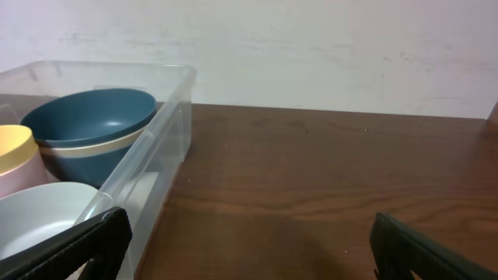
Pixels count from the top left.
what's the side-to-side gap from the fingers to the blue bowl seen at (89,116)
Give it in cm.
Best guess: 24.8 cm to the left.
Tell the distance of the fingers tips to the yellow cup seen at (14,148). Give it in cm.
About 26.3 cm from the yellow cup seen at (14,148).
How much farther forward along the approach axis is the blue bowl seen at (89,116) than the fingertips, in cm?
I'd say 29.8 cm.
